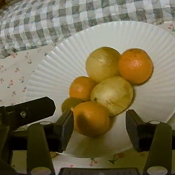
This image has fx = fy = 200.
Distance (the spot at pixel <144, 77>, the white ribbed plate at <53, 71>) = 140 millimeters.
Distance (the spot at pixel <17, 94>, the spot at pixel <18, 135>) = 283 millimeters.
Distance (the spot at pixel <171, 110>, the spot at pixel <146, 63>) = 67 millimeters.
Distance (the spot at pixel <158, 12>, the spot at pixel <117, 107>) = 204 millimeters.
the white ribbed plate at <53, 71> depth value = 296 millimeters.
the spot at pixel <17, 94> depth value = 356 millimeters.
